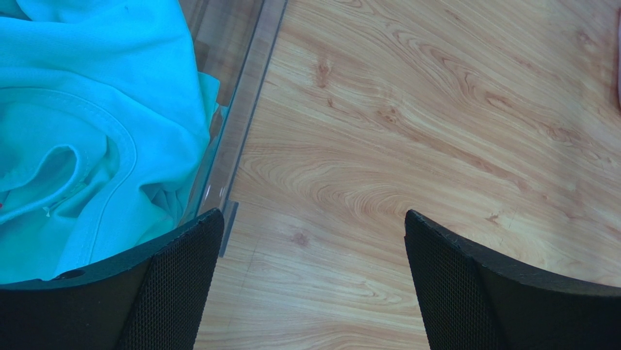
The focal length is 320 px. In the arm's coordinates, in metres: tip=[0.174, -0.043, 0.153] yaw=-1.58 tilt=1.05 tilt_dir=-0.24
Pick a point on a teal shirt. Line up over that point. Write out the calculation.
Teal shirt: at (87, 131)
Going straight down, the gripper lands at: (252, 218)
Offset right in the picture ≈ -0.121 m
Offset up in the picture ≈ 0.055 m
Picture right, in the arm's axes = (cos(yaw), sin(yaw)) = (cos(-1.58), sin(-1.58)) = (-0.009, -1.000)
Picture up, in the arm's axes = (-sin(yaw), cos(yaw)) = (1.000, -0.009)
Move = offset right * picture right + offset up * picture up = -0.121 * (-0.009, -1.000) + 0.055 * (1.000, -0.009) = (0.056, 0.121) m
New position = tip + move = (0.174, -0.043) + (0.056, 0.121) = (0.230, 0.078) m
Distance to move = sqrt(0.056^2 + 0.121^2) = 0.133 m
Lined up before the move (within 0.02 m)? 0.133 >= 0.02, so no
